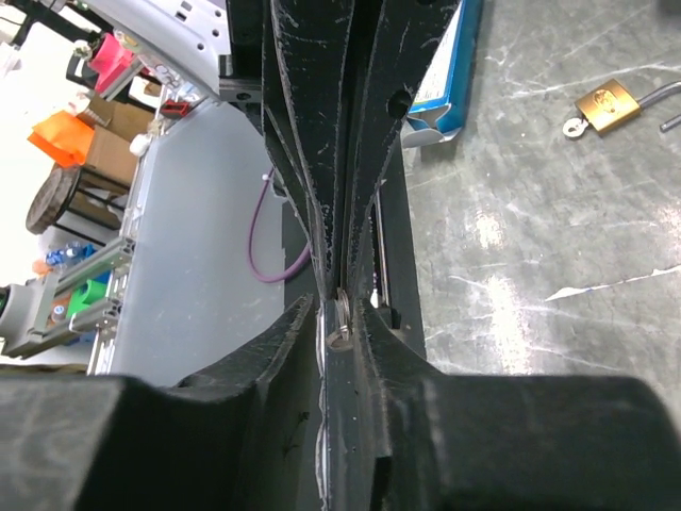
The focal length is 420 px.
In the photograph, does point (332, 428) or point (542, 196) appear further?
point (332, 428)

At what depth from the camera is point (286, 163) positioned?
0.576 ft

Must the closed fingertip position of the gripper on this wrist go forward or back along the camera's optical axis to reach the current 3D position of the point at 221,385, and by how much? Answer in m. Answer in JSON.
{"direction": "back", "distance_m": 0.077}

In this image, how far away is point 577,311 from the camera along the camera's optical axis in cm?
28.9

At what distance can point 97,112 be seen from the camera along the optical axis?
2107mm

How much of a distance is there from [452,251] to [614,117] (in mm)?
159

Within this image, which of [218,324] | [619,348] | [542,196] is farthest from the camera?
[218,324]

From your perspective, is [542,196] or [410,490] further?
[542,196]

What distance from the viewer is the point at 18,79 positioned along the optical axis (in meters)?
2.18

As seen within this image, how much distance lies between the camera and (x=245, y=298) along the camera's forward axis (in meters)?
0.51

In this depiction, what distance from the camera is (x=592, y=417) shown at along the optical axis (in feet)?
0.10

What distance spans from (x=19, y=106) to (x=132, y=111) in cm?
56.3

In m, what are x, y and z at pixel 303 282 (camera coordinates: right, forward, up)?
(-0.048, 0.456, -0.032)

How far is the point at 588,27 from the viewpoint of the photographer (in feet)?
1.19

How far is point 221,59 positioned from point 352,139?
0.254 feet

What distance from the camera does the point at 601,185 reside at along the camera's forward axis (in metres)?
0.31

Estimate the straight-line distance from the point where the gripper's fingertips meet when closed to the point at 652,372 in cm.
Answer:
22.3

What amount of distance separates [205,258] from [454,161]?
0.38 m

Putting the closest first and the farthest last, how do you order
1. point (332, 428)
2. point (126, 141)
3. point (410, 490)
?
point (410, 490)
point (332, 428)
point (126, 141)

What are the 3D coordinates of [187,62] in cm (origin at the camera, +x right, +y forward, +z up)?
(-14.6, 37.8, 17.4)

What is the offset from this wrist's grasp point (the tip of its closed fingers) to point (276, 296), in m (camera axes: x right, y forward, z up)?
(-0.077, 0.328, -0.031)

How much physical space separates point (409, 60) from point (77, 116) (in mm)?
2517

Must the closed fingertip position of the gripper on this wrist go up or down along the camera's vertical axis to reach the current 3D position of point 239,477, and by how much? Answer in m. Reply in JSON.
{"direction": "down", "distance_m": 0.016}

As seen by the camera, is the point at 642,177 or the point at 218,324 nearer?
the point at 642,177

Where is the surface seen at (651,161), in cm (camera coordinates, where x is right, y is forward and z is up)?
(21.6, 29.5, 6.6)

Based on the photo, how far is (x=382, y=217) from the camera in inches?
16.98

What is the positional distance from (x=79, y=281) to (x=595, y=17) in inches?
36.36
